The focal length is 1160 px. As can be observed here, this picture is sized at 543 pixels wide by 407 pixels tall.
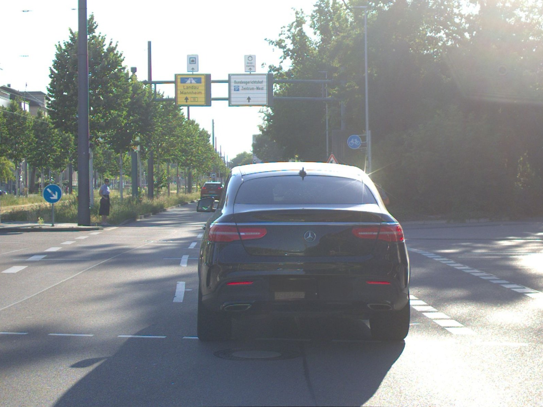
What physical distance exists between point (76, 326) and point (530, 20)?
156 ft

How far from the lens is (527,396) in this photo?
8528mm

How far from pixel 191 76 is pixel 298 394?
2085 inches

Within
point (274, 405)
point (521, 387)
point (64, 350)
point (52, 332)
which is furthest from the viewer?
point (52, 332)

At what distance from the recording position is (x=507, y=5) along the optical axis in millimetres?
57206

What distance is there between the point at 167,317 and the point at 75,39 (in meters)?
34.4

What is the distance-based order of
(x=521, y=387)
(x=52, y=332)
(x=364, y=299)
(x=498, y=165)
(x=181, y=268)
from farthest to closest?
(x=498, y=165) → (x=181, y=268) → (x=52, y=332) → (x=364, y=299) → (x=521, y=387)

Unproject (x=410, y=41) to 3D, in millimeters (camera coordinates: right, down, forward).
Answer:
(7287, -8453, 60895)

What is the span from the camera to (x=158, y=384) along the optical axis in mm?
9092

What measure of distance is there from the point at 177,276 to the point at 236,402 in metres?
10.6

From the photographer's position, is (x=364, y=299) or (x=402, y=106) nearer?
(x=364, y=299)

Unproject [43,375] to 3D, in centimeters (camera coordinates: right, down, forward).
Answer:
(-182, 137, 933)

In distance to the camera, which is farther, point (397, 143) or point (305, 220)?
point (397, 143)

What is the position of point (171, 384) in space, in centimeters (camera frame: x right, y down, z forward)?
(-77, 139, 899)

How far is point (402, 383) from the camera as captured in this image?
357 inches

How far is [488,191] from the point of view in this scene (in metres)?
44.2

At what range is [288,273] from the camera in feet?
32.2

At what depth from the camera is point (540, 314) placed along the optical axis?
44.7 ft

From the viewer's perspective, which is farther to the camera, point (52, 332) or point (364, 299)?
point (52, 332)

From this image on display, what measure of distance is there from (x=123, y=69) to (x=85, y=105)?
7.53 feet

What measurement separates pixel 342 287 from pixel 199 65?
170ft

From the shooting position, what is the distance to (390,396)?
853 cm

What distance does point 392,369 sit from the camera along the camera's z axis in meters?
9.66
